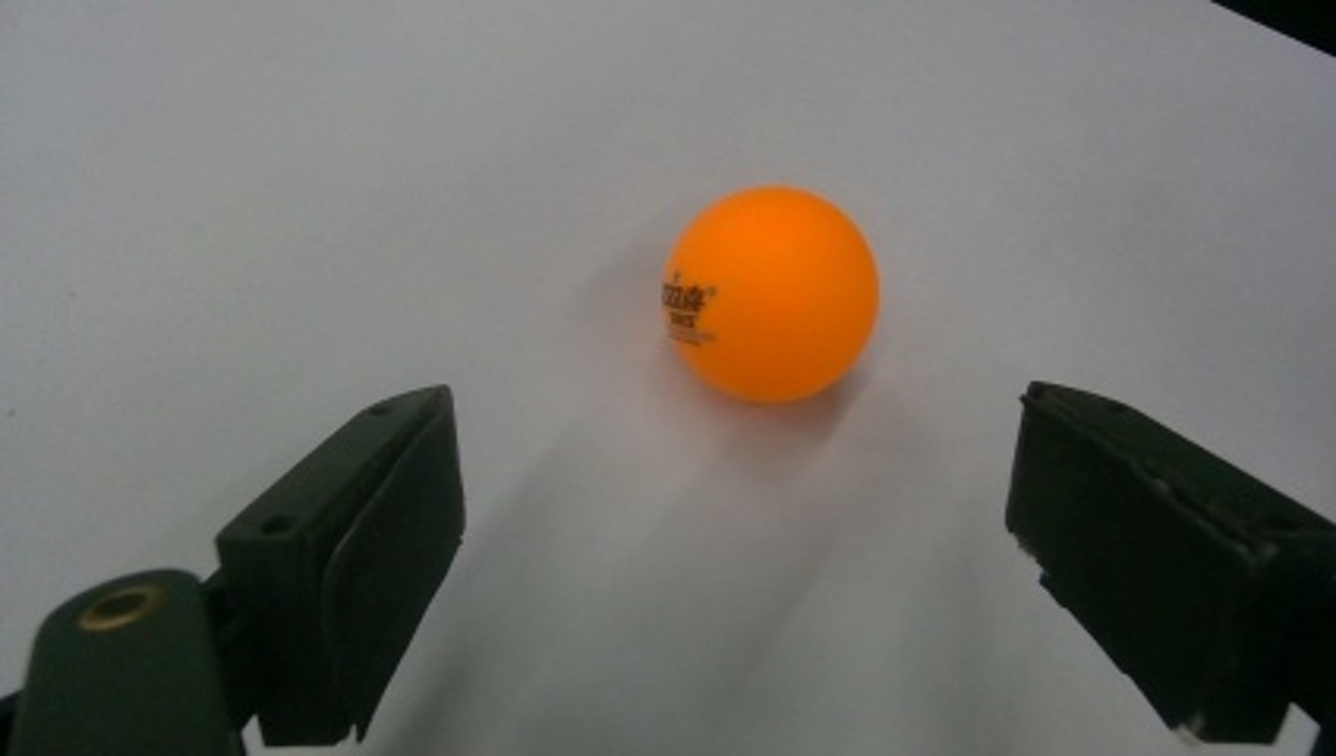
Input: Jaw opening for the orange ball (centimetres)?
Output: Around 3.7 cm across.
